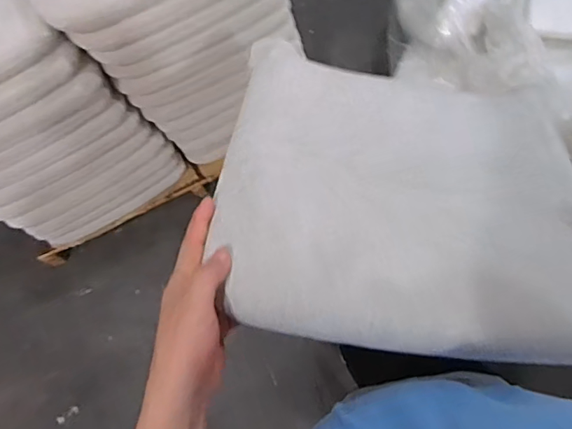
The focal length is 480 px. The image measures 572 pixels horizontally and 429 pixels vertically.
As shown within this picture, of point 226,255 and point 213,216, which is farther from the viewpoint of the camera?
point 213,216

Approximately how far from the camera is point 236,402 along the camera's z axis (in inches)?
55.02

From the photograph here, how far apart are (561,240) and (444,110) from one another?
242 millimetres

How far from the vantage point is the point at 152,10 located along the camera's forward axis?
35.72 inches

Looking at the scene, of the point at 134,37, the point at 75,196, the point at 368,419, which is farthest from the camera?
the point at 75,196

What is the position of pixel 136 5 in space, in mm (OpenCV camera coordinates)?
(-272, -384, 889)

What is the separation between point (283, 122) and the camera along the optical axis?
1.867 ft

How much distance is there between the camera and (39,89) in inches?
38.07

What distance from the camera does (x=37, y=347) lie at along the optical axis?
5.105 ft

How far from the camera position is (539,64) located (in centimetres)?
118.8

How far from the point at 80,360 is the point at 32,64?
97.9 centimetres

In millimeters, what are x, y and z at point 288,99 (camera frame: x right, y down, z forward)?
(4, -148, 605)

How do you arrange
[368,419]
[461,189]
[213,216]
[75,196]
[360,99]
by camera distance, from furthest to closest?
1. [75,196]
2. [360,99]
3. [461,189]
4. [213,216]
5. [368,419]

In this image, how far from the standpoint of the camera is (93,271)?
1593 mm

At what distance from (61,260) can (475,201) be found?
1.394 m

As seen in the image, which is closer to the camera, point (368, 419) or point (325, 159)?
point (368, 419)

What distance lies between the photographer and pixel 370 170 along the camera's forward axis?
0.541m

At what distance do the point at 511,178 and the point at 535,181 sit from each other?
0.029 metres

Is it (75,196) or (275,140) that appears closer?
(275,140)

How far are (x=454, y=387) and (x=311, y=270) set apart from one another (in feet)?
0.534

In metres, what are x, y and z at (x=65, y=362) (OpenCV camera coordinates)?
(-0.660, 0.445, 1.563)

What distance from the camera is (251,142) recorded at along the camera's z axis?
1.779 ft

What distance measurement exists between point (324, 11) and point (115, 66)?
997 millimetres
